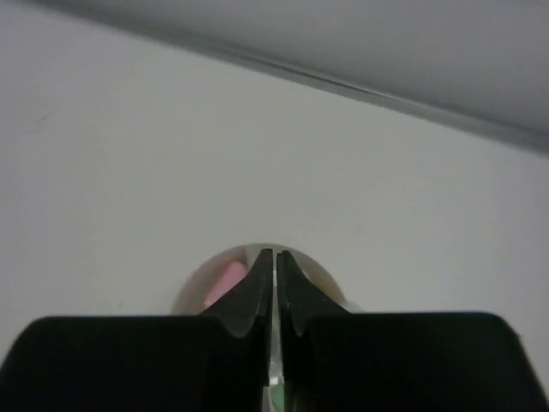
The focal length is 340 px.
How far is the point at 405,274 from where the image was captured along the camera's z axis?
385mm

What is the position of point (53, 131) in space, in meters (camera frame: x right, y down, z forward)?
(-0.325, -0.112, 0.477)

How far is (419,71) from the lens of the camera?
513mm

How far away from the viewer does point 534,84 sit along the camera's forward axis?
1.516 ft

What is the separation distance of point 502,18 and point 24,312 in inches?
25.73

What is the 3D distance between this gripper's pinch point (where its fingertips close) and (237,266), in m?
0.168

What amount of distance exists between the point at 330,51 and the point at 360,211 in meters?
0.287

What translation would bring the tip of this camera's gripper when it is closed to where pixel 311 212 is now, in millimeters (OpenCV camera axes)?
(41, -19, 273)

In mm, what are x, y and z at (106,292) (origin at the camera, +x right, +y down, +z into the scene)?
(-191, 90, 366)

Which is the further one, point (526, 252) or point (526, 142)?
point (526, 142)

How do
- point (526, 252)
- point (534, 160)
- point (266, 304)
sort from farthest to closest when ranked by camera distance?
1. point (534, 160)
2. point (526, 252)
3. point (266, 304)

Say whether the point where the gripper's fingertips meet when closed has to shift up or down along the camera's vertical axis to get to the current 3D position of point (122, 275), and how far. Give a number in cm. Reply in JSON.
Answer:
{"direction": "down", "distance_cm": 5.1}

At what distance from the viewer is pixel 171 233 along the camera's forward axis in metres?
0.403

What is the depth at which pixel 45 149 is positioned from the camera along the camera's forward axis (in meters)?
0.461

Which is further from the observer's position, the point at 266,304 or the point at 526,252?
the point at 526,252

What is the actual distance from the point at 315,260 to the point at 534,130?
1.352ft

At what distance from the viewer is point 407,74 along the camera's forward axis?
20.63 inches

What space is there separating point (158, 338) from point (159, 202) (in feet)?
1.366

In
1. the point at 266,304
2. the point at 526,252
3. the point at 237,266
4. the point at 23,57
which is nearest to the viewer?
the point at 266,304

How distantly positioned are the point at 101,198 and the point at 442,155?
46.0cm

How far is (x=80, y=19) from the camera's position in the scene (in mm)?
613

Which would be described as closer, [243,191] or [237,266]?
[237,266]

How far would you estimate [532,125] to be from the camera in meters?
0.507

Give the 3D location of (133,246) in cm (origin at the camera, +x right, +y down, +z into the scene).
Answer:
(-17.2, 4.3, 39.3)

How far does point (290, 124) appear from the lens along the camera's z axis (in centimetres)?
49.3

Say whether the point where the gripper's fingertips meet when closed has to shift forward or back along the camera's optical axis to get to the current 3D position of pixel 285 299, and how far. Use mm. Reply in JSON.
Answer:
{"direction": "back", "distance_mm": 57}

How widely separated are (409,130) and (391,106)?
0.180 ft
